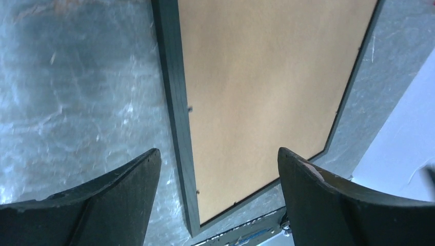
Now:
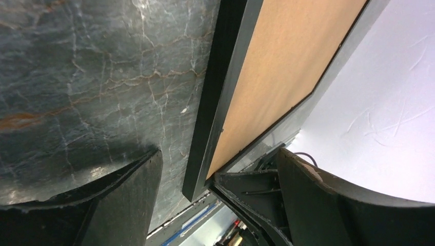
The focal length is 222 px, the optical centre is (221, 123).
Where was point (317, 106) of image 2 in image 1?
[368, 154]
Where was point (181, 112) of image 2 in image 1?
[166, 183]
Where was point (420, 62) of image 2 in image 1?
out of view
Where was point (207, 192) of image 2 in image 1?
[218, 232]
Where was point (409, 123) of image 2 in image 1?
out of view
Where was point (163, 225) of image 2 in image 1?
out of view
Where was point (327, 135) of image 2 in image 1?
[382, 186]
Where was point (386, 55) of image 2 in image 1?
out of view
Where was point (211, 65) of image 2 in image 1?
[177, 161]
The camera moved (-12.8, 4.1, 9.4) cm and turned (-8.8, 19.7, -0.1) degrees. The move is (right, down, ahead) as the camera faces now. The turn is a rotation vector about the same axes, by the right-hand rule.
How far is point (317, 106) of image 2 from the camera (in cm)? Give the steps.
Match in image 1: (368, 154)
Lens distortion: small
Without the rotation = (368, 154) rotated by (8.8, -19.7, 0.1) degrees = (275, 118)
Parallax in x = 275 - 317 = -42 px
Pixels from centre = 275 - 221 = 54 px
Depth = (focal length × move right - pixels from centre × move ahead) / parallax = (222 × (-12.8) - 54 × 9.4) / (-42) = (-2841.6 - 507.6) / (-42) = -3349.2 / (-42) = 79.7 cm
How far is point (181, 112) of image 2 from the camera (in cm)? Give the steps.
Match in image 1: (166, 183)
Lens distortion: small
Without the rotation = (166, 183) rotated by (8.8, -19.7, 0.1) degrees = (77, 154)
Parallax in x = 77 - 181 = -104 px
Pixels from centre = 77 - 221 = -144 px
Depth = (focal length × move right - pixels from centre × move ahead) / parallax = (222 × (-12.8) - (-144) × 9.4) / (-104) = (-2841.6 - (-1353.6)) / (-104) = -1488 / (-104) = 14.3 cm
